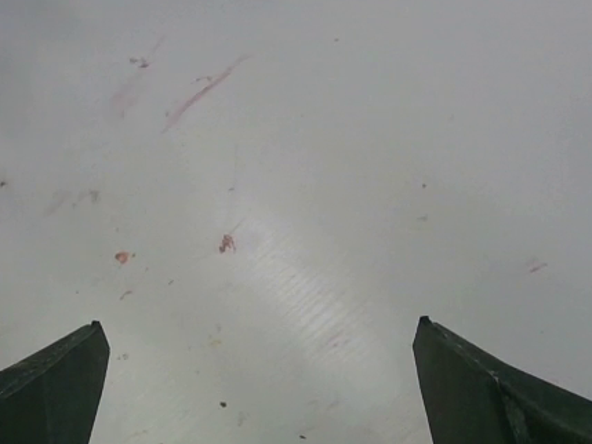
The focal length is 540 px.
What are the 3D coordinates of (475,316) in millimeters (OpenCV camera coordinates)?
(121, 64, 365)

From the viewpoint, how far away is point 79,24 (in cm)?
60.1

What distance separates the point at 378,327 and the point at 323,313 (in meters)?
0.041

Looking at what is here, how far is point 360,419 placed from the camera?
35.0 cm

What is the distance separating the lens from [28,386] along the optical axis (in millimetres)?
99

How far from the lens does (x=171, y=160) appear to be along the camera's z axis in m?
0.485

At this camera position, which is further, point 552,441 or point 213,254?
point 213,254

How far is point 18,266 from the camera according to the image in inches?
18.42

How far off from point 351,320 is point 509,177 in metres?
0.159

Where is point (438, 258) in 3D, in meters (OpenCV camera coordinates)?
(0.102, 0.027, 0.390)

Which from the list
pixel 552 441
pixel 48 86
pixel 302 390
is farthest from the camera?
pixel 48 86

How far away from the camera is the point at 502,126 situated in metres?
0.428

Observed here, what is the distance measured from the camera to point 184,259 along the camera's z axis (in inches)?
17.13

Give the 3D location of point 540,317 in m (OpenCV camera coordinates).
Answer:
(0.161, 0.064, 0.356)

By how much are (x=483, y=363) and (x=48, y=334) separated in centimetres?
40.7

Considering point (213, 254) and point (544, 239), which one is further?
point (213, 254)

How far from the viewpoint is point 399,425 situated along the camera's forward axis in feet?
1.126

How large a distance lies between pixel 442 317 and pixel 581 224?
0.385 feet

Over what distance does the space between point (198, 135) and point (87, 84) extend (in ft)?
0.497

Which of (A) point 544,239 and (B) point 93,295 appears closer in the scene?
(A) point 544,239

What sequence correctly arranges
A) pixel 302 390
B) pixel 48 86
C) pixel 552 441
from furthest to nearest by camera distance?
pixel 48 86 → pixel 302 390 → pixel 552 441

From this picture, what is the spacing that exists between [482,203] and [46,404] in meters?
0.354

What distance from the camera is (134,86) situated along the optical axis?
0.538 m
